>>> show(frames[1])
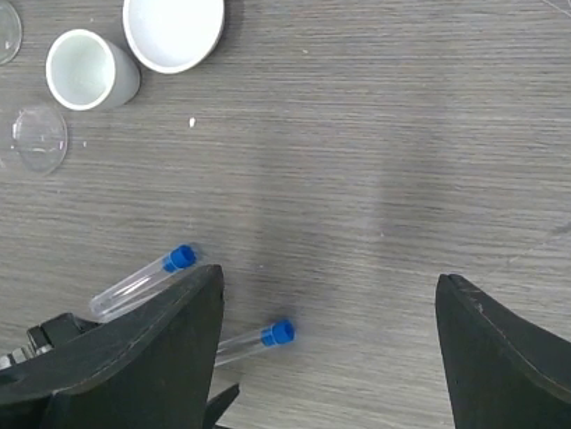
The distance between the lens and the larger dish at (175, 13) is 12.7 in.
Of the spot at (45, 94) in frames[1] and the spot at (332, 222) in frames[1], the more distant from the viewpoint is the spot at (45, 94) in frames[1].
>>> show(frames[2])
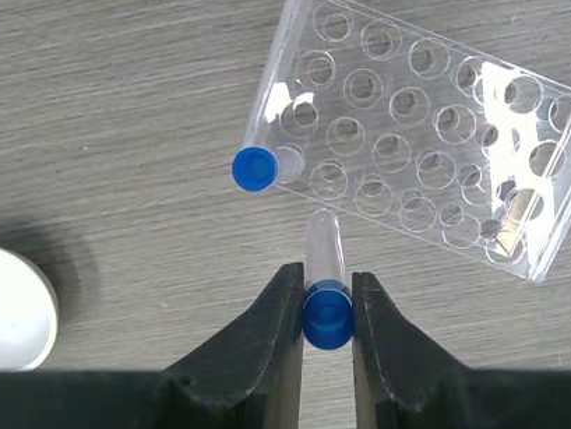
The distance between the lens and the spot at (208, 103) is 9.6 in.
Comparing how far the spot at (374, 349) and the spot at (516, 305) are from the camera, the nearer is the spot at (374, 349).
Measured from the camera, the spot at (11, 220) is 10.6 in away.
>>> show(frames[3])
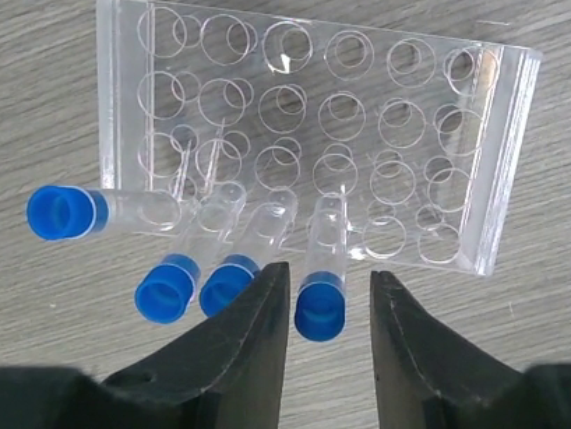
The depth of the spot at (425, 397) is 2.4 in.
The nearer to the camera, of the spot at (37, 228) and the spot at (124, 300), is the spot at (37, 228).
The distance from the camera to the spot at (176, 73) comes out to 8.0 in.
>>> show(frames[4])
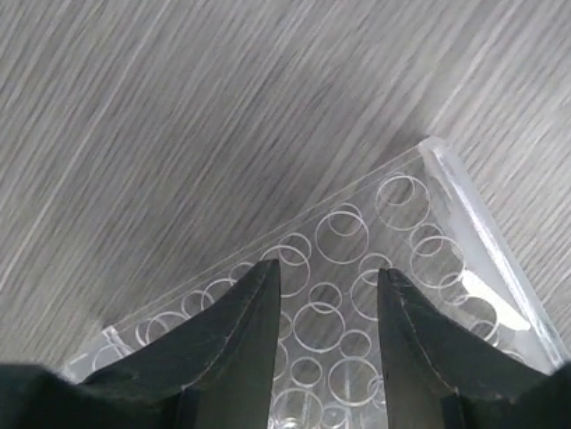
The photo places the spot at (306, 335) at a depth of 7.7 in.
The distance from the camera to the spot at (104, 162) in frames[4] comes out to 7.3 in.
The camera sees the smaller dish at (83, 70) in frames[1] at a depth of 13.3 in.
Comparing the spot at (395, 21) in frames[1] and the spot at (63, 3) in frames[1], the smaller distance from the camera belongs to the spot at (395, 21) in frames[1].
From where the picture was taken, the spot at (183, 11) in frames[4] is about 6.9 in away.
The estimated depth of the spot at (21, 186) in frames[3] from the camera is 8.9 in.
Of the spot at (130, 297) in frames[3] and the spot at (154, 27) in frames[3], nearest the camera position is the spot at (154, 27) in frames[3].
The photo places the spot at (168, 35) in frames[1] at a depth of 12.8 in.
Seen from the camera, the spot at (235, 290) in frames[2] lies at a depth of 10.4 in.
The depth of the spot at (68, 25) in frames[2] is 9.6 in.
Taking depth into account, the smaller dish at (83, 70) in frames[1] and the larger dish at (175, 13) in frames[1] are 2.6 in apart.
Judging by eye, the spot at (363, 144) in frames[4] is 6.8 in from the camera.
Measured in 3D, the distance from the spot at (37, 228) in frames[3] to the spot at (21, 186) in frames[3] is 4.2 in.
